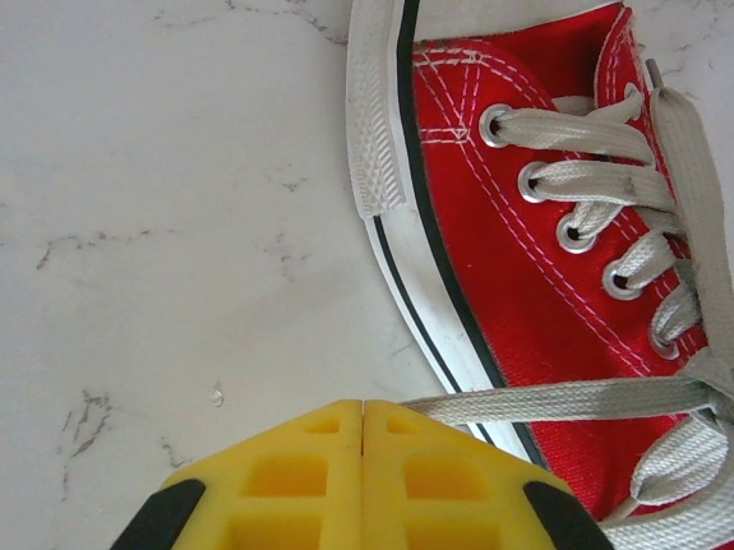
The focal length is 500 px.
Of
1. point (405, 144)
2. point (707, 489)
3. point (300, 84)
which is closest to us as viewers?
point (707, 489)

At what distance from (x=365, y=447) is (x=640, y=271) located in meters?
0.083

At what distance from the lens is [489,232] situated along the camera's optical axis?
0.119m

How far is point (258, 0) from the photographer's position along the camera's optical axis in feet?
0.441

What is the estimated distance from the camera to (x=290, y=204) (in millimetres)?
131

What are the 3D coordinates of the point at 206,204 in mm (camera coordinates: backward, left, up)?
(-122, 39, 17)

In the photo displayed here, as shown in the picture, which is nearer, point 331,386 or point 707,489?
point 707,489

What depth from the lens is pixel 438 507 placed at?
61 mm

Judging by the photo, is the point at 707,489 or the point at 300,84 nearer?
the point at 707,489

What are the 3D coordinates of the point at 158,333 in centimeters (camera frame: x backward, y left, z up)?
(-11.3, 4.8, -1.3)

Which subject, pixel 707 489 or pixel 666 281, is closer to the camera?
pixel 707 489

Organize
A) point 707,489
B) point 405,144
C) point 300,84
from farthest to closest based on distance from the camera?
1. point 300,84
2. point 405,144
3. point 707,489

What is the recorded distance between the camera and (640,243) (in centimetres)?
11.7

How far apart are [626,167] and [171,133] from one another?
108mm

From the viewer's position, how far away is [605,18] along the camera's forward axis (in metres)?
0.126

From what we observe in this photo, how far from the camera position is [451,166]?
0.115 m

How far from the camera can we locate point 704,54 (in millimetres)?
219

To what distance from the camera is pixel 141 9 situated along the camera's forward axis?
121 mm

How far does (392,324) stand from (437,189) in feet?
0.137

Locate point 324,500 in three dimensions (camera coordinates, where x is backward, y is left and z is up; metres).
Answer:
(-0.061, 0.005, -0.028)

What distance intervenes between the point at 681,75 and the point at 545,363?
0.164m

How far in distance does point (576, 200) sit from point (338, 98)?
0.229 feet

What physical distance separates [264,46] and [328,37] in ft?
0.065
